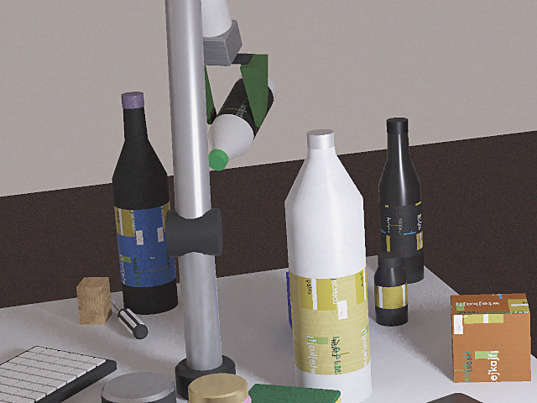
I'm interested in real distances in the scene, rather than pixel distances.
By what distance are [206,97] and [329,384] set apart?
0.632 meters

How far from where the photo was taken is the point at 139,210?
6.249 feet

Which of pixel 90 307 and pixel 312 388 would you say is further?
pixel 90 307

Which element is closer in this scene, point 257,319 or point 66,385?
point 66,385

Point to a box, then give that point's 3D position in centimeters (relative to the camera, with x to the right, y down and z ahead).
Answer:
[491,337], at (25.7, 15.8, 163.7)

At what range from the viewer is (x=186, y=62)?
62.69 inches

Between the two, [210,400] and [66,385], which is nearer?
[210,400]

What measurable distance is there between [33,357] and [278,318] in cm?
33.5

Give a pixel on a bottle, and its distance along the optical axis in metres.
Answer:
(401, 202), 1.968 metres

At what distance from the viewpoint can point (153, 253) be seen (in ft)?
6.311

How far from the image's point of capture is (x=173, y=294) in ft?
6.427

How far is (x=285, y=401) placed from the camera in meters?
1.574

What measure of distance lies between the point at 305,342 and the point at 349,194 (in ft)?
0.583

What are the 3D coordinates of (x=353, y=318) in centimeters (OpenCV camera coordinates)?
(9.6, 13.1, 159.0)

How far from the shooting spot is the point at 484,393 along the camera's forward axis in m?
1.623

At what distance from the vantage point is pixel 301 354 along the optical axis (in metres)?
1.612

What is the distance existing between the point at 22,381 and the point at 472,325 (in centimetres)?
54.0

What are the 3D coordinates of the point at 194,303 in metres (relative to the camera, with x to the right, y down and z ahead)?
(-0.085, 0.117, 1.628)

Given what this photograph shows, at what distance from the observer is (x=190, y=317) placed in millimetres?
1636
